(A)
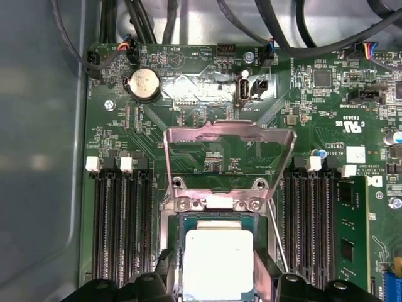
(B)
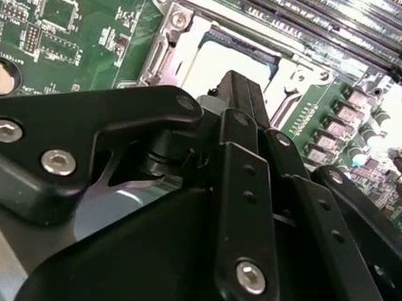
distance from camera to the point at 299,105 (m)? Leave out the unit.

0.210

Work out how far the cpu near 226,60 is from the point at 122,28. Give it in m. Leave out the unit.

0.056

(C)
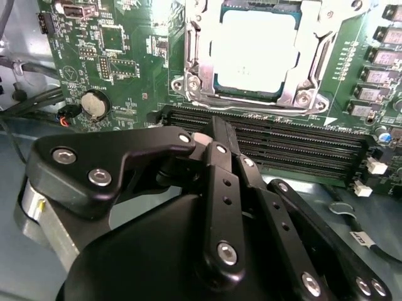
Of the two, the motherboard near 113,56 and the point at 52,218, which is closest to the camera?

point at 52,218

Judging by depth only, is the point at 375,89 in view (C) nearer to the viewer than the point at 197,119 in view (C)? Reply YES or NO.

YES

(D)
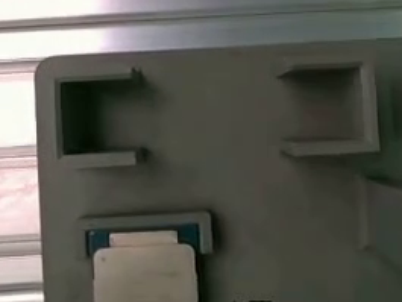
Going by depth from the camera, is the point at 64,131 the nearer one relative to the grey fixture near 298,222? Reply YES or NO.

YES

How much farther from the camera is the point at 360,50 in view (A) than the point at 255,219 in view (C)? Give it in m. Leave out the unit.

0.066

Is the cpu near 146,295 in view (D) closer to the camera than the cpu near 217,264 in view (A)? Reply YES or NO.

NO

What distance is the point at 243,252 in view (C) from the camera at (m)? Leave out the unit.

0.067

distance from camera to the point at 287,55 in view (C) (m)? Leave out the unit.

0.141

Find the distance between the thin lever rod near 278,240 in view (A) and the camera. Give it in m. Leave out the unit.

0.163

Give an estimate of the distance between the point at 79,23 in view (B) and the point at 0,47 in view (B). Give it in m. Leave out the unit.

0.048

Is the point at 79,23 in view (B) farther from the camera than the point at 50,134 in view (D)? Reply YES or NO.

NO

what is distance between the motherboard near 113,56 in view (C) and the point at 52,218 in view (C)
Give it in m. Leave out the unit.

0.133

